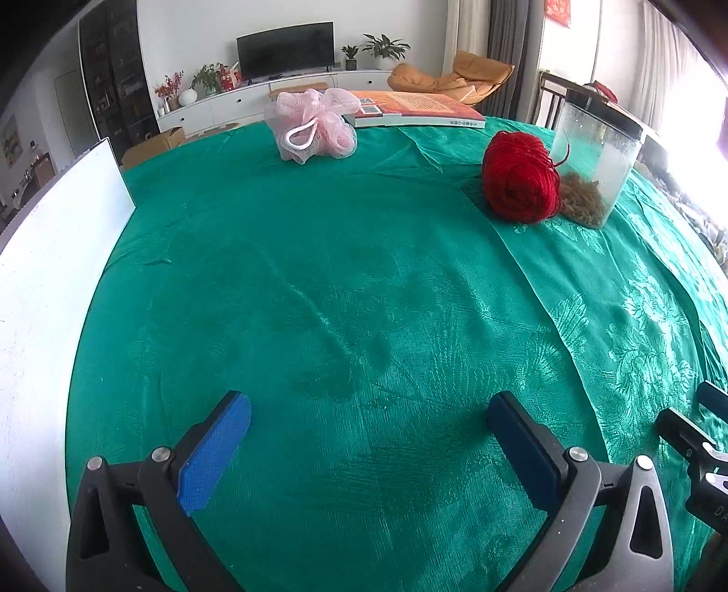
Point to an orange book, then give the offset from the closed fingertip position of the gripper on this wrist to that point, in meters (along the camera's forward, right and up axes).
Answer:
(414, 109), offset (0.184, 0.065, 0.320)

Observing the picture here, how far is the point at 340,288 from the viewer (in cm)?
14.9

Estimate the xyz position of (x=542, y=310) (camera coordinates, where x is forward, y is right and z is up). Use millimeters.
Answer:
(141, 101, 2)

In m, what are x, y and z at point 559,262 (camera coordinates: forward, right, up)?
(0.165, 0.137, 0.036)

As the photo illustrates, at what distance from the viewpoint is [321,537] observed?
0.079m

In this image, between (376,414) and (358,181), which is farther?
(358,181)

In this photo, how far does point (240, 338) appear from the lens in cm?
13.1

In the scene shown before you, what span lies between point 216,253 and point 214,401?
10.4cm

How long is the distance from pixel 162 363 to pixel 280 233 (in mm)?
112

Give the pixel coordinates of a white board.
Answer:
(50, 273)

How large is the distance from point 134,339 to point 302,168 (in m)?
0.205

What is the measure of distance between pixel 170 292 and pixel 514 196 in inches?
9.45

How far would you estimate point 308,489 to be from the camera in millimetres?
91

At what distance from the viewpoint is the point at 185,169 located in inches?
10.58

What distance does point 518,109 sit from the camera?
1686 mm

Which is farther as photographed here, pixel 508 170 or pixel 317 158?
pixel 317 158

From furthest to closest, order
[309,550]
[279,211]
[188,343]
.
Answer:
1. [279,211]
2. [188,343]
3. [309,550]

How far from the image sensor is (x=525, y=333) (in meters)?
0.132

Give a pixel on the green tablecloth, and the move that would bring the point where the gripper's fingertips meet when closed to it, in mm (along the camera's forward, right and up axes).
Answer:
(364, 291), offset (17, -2, 46)

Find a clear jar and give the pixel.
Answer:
(598, 159)

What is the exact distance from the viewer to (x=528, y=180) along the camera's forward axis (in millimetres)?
153

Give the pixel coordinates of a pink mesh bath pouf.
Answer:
(314, 125)
